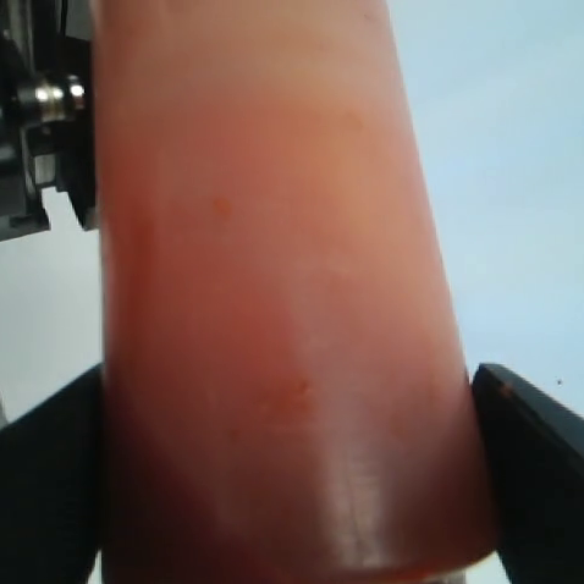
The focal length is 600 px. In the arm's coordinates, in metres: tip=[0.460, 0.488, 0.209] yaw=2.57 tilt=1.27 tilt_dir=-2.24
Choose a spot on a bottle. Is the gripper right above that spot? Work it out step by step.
Bottle: at (268, 281)
Going straight down, the gripper lands at: (298, 437)
Offset right in the picture ≈ -0.017 m
Offset up in the picture ≈ -0.003 m
Picture right, in the arm's axes = (cos(yaw), sin(yaw)) = (cos(2.57), sin(2.57)) = (-0.841, 0.541)
Picture up, in the arm's axes = (-sin(yaw), cos(yaw)) = (-0.541, -0.841)
Move = offset right · picture right + offset up · picture up = -0.017 · (-0.841, 0.541) + (-0.003) · (-0.541, -0.841) = (0.016, -0.007) m
Target = tip + move = (0.460, 0.488) + (0.016, -0.007) = (0.476, 0.481) m
Distance to move = √(0.016² + (-0.007)²) = 0.017 m
Lined up (within 0.02 m)? 0.017 < 0.02, so yes
